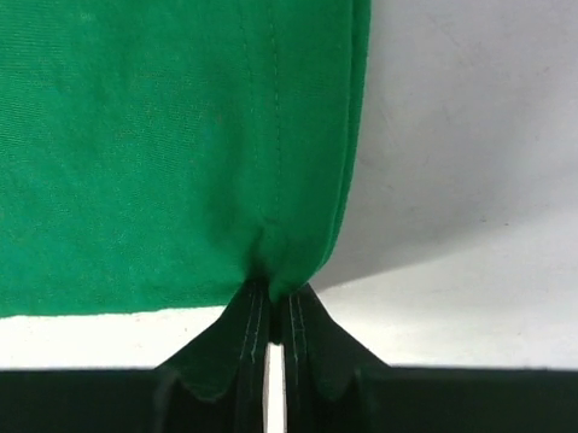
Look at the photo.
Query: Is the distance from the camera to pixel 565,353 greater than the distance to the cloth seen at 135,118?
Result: Yep
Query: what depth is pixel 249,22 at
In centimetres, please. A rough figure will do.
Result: Approx. 9 cm
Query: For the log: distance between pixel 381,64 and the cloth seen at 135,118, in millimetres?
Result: Approx. 56 mm
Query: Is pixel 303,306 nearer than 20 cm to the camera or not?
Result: Yep
